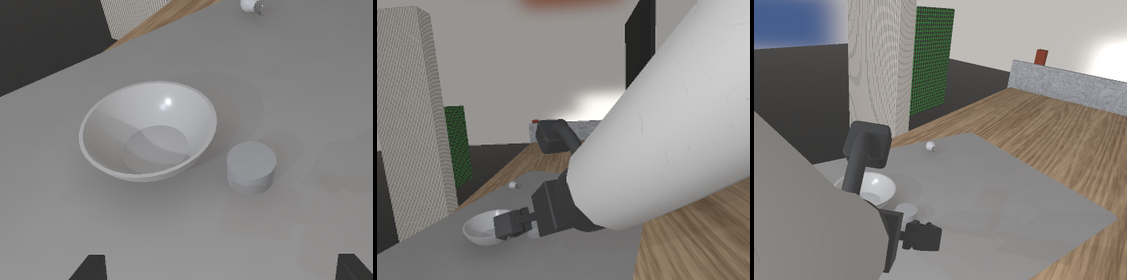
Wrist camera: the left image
how far r the fingers from the bowl
Roughly is fine. Tell me briefly.

About 197 mm straight-line.

how far r the fingers from the cylinder
Roughly is fine. Tell me briefly.

About 126 mm straight-line.

how far r the fingers from the bulb
Roughly is fine. Tell me briefly.

About 381 mm straight-line.

